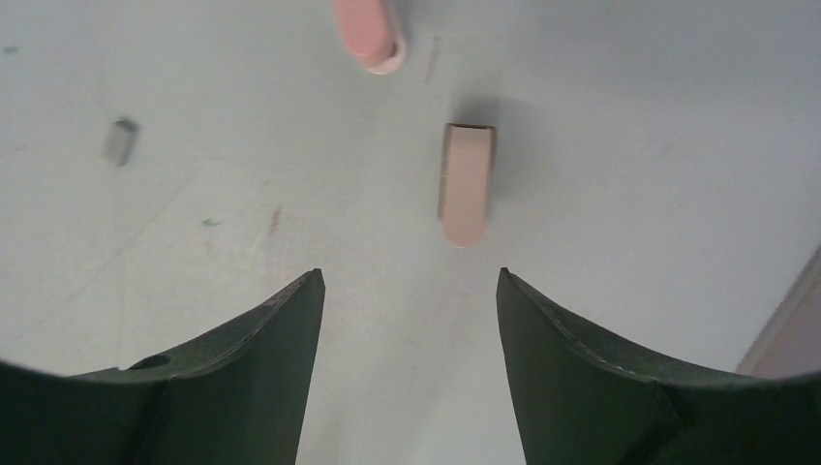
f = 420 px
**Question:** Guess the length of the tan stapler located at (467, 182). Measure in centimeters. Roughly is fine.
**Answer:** 6

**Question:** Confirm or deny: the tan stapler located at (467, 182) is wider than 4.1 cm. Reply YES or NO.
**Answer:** NO

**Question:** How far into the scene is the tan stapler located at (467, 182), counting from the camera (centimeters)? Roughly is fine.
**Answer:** 21

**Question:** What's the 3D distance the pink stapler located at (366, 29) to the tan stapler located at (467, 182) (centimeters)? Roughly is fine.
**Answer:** 9

